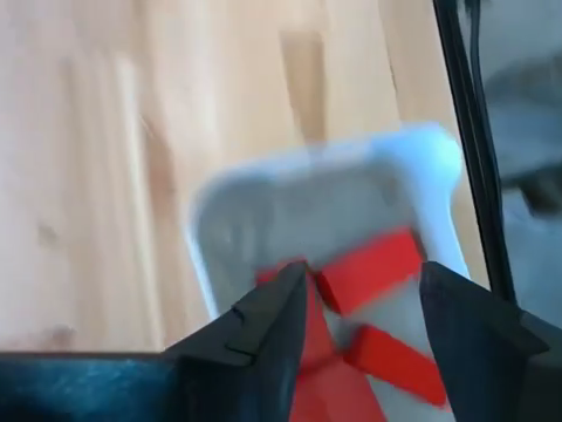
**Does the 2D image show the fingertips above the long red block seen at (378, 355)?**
yes

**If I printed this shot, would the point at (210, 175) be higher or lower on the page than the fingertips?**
higher

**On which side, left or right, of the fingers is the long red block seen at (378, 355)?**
right

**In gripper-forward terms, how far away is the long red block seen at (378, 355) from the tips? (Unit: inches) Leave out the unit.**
3.7

